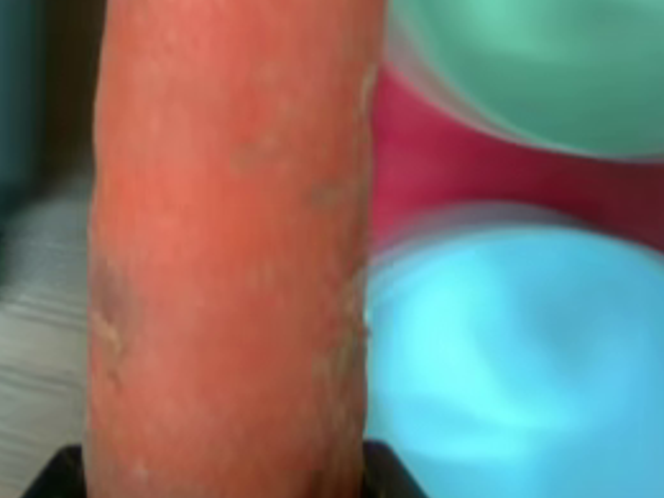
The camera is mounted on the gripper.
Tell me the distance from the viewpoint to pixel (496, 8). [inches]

9.0 inches

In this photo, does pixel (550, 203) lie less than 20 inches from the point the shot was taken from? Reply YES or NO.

YES

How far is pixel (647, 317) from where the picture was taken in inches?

9.6 inches

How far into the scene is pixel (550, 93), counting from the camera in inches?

9.4 inches

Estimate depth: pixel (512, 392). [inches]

11.0 inches

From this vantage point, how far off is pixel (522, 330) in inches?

10.7 inches

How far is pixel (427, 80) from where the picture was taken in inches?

9.4 inches

